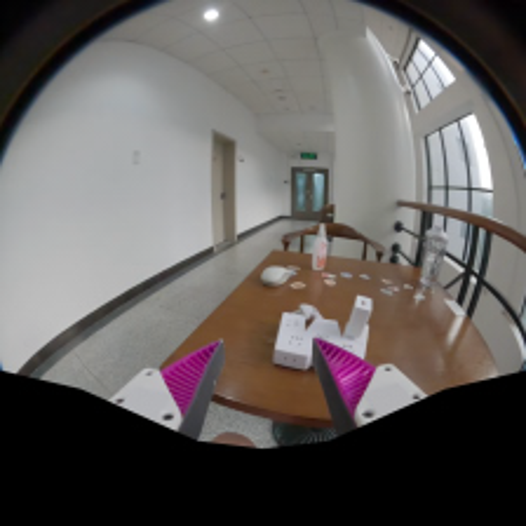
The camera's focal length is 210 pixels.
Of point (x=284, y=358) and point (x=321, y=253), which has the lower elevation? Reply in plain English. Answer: It's point (x=284, y=358).
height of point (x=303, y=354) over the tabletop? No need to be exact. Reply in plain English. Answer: It's 3 cm up.
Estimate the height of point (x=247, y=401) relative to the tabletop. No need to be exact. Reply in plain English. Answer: Its height is 0 cm.
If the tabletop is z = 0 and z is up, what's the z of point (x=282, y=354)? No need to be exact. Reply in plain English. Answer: It's 3 cm up.
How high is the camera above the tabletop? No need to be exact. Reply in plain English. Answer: The camera is at 24 cm.
